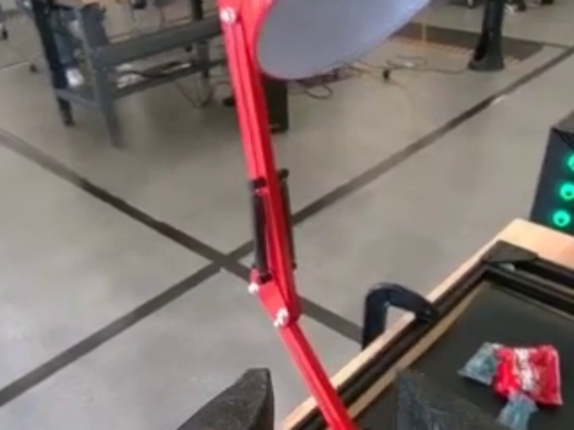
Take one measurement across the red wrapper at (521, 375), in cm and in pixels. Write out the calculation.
Actual size ≈ 6.9 cm
Endpoints: (496, 375), (558, 375)
Apparent size = 558 − 496 = 62 px
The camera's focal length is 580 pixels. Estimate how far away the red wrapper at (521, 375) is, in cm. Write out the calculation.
Depth = focal length × actual size / apparent size = 580 × 6.9 / 62 = 64.5 cm
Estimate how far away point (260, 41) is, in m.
0.274
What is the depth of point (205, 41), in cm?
364.9
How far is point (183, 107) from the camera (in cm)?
393.8
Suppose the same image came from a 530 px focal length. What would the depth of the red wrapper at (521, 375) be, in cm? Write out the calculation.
Depth = focal length × actual size / apparent size = 530 × 6.9 / 62 = 59.0 cm
